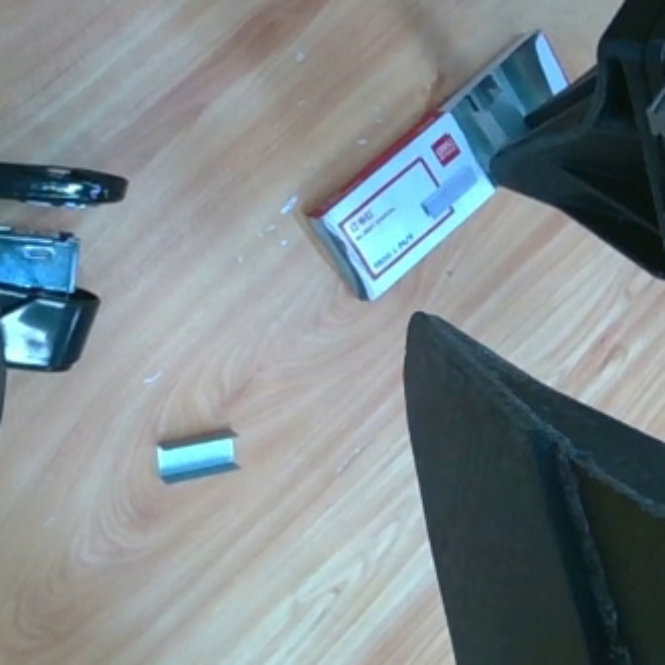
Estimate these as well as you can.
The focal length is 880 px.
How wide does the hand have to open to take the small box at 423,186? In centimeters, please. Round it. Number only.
4
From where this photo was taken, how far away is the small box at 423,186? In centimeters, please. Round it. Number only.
33
